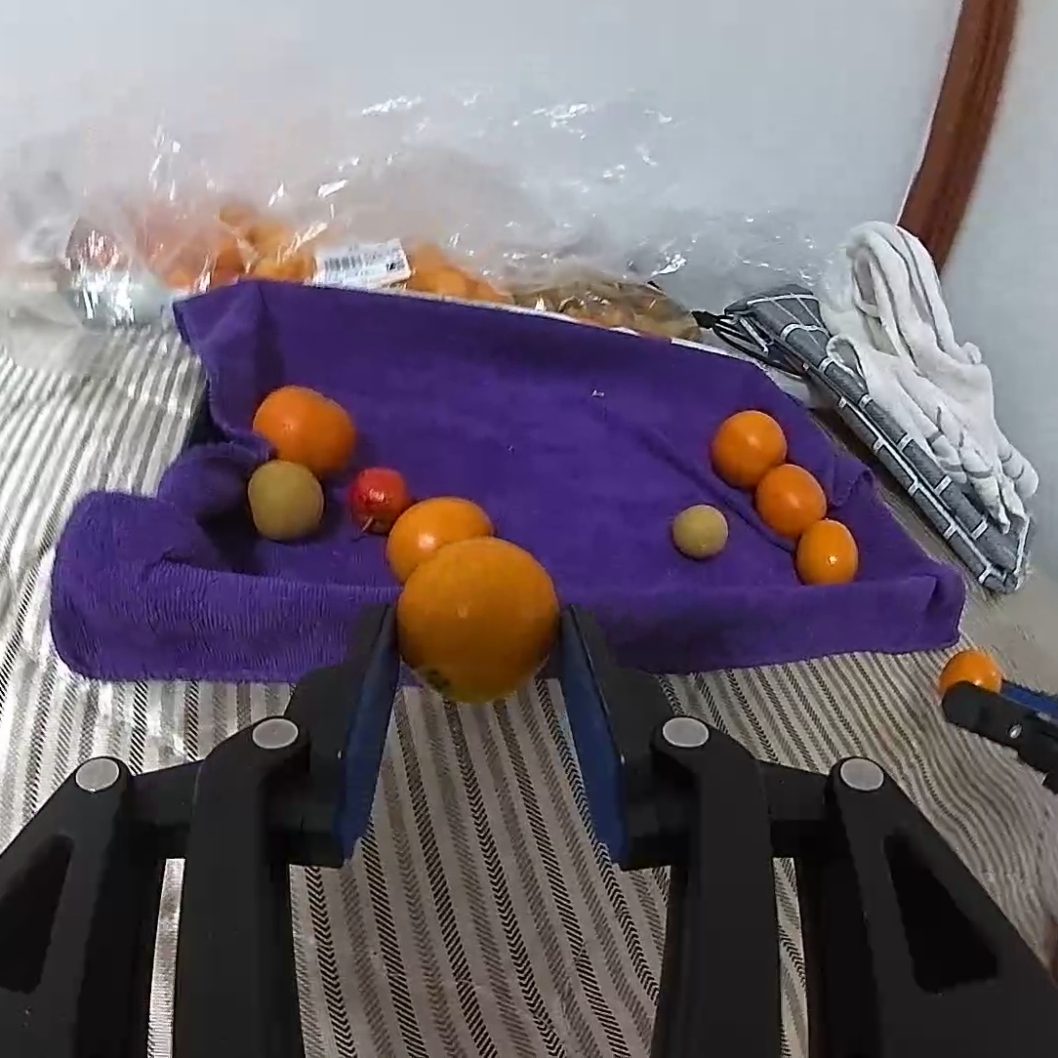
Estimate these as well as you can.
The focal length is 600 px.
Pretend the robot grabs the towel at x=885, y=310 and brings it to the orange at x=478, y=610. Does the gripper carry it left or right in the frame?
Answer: left
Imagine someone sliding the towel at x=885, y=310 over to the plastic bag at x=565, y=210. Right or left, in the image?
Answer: left
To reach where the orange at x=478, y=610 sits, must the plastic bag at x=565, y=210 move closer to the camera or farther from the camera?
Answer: closer
